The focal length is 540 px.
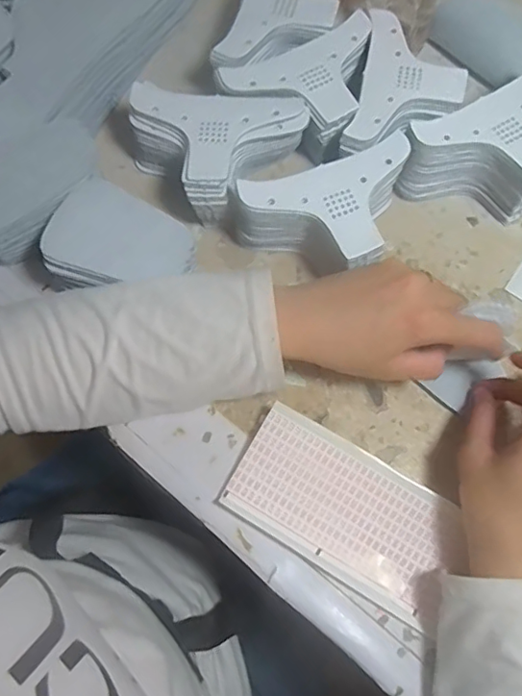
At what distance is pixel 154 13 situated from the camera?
418 mm

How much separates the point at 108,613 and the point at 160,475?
8.4 cm

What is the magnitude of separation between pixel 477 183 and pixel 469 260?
2.29 inches

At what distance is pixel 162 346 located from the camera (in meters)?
0.318

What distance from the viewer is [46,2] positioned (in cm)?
41.7

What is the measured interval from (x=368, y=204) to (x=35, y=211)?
22.3 cm

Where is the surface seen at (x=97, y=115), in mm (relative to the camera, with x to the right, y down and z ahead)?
(-129, -184, 420)

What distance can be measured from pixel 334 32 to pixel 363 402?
27.6 centimetres

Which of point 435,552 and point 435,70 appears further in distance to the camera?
point 435,70

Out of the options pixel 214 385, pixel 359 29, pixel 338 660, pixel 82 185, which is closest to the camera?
pixel 214 385

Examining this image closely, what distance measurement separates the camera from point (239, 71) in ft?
1.275

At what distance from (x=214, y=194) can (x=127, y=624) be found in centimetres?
27.7

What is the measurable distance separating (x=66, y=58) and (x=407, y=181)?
0.271 meters

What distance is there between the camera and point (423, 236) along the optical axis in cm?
40.9

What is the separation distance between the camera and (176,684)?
1.044 feet

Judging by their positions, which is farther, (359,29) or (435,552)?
(359,29)

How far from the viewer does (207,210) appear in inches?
14.87

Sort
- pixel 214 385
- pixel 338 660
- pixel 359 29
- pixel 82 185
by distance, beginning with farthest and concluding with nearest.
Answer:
pixel 338 660, pixel 359 29, pixel 82 185, pixel 214 385

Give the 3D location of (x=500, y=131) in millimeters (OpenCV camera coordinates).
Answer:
(168, -152, 371)

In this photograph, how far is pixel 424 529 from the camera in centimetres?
33.8

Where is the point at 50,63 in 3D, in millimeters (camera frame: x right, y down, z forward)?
(-158, -213, 398)

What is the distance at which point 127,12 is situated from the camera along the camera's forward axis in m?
0.411

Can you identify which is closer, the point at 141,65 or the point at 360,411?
the point at 360,411
